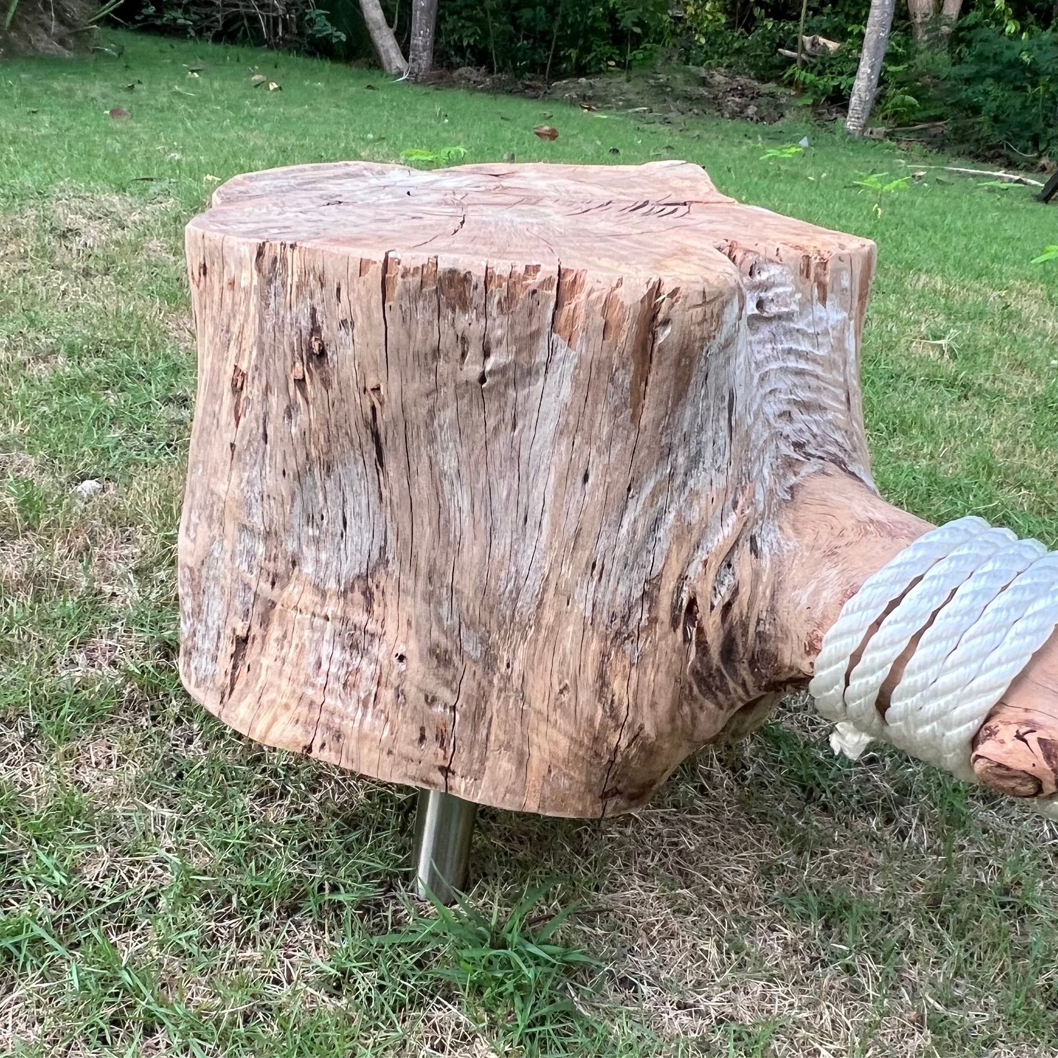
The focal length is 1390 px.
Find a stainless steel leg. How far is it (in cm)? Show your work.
Pixel: (442, 845)
Edges: (438, 899), (445, 794)
Size in the image = sqrt((445 - 438)**2 + (899 - 794)**2) = 105 px
Actual size ~ 6.4 cm
Depth = focal length * actual size / size in the image = 1390 * 6.4 / 105 = 84.7 cm
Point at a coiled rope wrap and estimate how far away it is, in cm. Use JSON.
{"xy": [977, 651], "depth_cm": 72.0}
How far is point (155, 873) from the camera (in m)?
0.85
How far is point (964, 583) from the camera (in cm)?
73.2
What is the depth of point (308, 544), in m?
0.80
